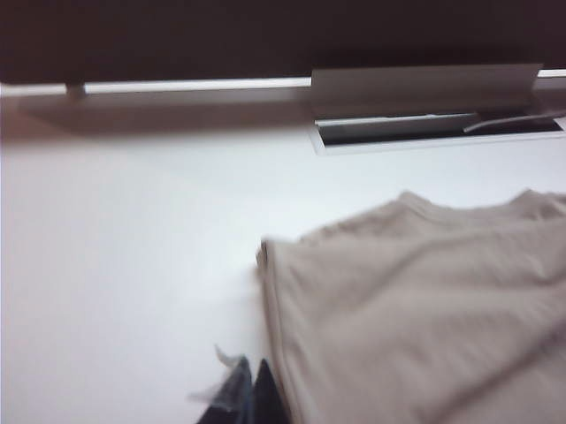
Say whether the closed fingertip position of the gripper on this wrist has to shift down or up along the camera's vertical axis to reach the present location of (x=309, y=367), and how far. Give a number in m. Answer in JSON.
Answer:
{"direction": "down", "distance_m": 0.077}

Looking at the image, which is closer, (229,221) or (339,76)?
(229,221)

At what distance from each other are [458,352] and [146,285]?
289mm

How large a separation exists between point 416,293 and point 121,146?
1.254 feet

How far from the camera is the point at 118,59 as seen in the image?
0.505 meters

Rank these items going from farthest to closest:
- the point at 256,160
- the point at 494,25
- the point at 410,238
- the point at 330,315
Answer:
1. the point at 494,25
2. the point at 256,160
3. the point at 410,238
4. the point at 330,315

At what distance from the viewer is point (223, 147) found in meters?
0.512

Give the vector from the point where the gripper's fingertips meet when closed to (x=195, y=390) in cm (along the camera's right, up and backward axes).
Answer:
(-6.6, -10.3, -22.5)

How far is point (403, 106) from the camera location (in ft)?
1.987

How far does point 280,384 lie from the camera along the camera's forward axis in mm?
297

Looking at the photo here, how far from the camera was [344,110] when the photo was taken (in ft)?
1.923

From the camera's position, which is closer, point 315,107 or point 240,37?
point 240,37

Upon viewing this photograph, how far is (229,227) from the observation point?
429 millimetres

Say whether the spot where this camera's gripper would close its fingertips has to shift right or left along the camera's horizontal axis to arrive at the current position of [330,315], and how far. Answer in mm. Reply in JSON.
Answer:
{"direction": "right", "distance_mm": 43}

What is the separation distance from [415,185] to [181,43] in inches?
13.37

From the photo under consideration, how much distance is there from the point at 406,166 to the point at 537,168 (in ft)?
0.583

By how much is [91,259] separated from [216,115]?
0.850ft

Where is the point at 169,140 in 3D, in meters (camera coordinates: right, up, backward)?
(-0.154, 0.092, -0.510)

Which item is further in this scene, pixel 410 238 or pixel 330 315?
pixel 410 238

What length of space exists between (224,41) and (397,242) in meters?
0.330

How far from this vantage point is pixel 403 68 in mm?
568

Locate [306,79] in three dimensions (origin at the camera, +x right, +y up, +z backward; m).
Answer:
(0.023, 0.195, -0.587)

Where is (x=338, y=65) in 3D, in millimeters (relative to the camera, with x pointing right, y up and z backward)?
(67, 209, -569)

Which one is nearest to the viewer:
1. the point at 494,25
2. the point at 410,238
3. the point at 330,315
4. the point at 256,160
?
the point at 330,315

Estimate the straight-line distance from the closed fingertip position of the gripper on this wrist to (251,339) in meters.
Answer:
0.268

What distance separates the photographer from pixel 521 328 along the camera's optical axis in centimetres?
37.8

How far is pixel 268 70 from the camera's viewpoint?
1.828ft
